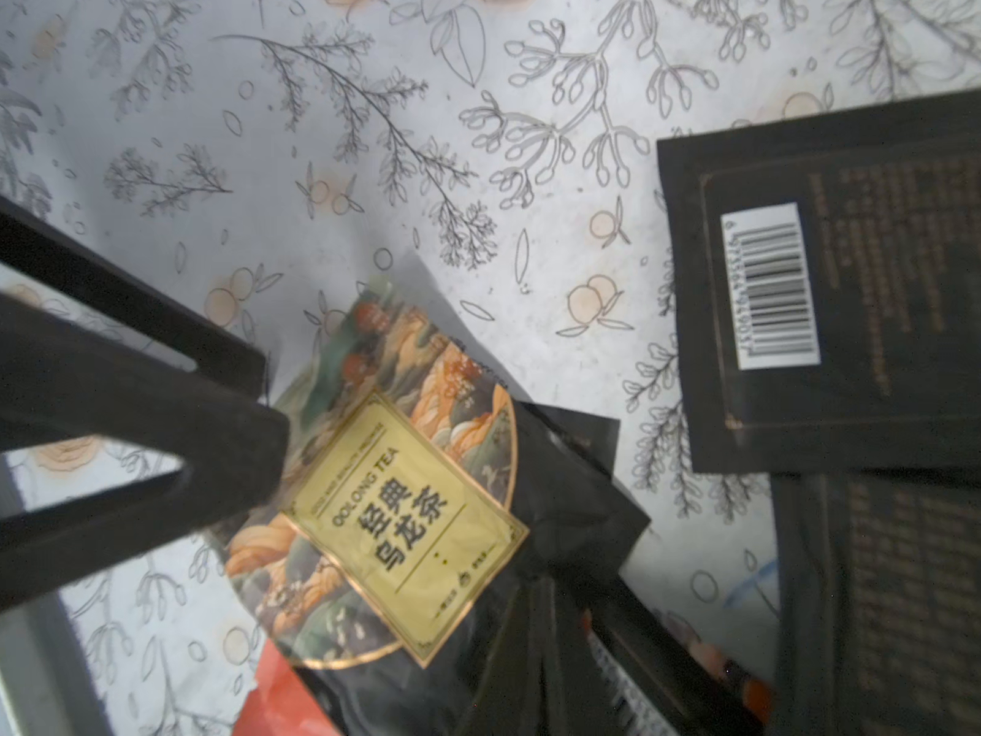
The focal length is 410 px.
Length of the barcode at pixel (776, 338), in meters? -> 0.036
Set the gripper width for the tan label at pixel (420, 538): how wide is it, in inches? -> 1.9
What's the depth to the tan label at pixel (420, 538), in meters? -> 0.097
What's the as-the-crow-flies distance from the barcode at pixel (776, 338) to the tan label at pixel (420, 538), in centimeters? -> 9.2
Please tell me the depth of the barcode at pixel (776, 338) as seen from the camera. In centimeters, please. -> 9.2
